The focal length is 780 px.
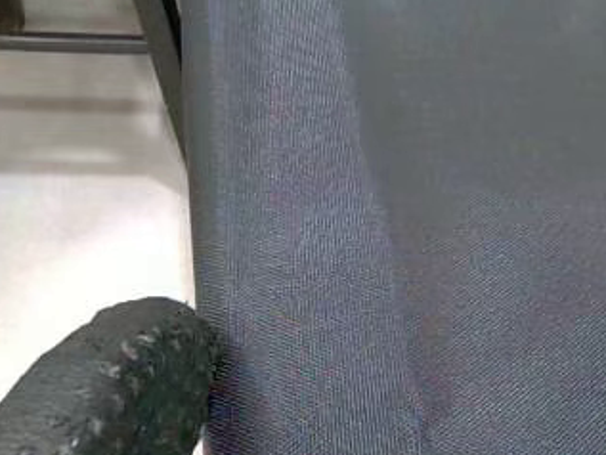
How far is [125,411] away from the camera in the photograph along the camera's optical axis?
7.7 centimetres

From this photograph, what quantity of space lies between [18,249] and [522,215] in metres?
0.846

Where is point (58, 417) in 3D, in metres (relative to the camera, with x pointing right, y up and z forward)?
(-0.022, -0.017, 0.072)

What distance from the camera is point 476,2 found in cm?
15.5

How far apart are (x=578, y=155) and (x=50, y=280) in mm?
814

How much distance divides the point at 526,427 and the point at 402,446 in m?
0.018

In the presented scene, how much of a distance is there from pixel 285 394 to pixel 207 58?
0.069m

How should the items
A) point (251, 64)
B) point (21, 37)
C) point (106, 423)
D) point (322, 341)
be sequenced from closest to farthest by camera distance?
1. point (106, 423)
2. point (322, 341)
3. point (251, 64)
4. point (21, 37)

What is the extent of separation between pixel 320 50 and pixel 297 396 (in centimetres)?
6.7

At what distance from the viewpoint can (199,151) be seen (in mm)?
137

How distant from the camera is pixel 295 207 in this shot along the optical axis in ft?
0.405

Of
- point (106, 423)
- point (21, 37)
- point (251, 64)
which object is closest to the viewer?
point (106, 423)

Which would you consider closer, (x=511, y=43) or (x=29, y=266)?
(x=511, y=43)

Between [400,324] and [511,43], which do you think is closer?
[400,324]

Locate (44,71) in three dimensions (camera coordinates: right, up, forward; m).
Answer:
(-0.318, 0.194, 1.024)

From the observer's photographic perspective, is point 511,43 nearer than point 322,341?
No

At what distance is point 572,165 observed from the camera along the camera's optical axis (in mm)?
131

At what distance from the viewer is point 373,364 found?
0.108 meters

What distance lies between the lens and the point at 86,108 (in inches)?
39.37

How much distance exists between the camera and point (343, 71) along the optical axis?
14.1 centimetres

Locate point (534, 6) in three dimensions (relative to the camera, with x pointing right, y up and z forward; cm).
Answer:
(4.7, 4.5, 15.5)

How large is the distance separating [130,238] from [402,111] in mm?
800

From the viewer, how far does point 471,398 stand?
105 mm
